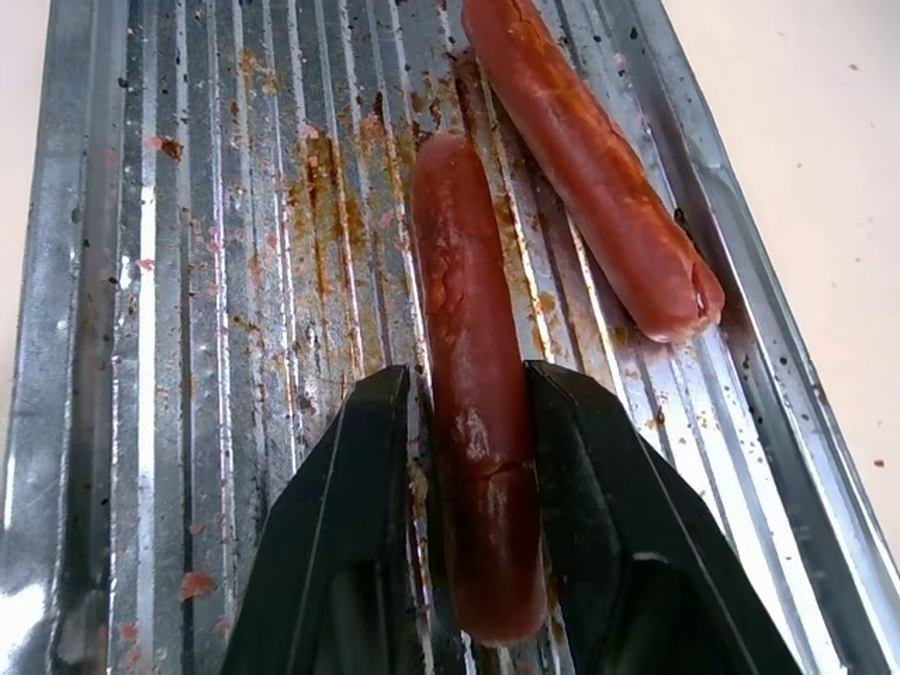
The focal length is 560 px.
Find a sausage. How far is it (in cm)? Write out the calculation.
Location: (672, 296)
Edges: (553, 185), (625, 139)
Span in pixels = √((625 - 553)² + (185 - 139)²) = 85 px
Real span ≈ 1.7 cm
Distance = focal length · real span / span in pixels = 560 · 1.7 / 85 = 11.2 cm
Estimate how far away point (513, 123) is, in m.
0.13
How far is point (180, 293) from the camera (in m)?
0.11
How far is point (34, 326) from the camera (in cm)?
10.4
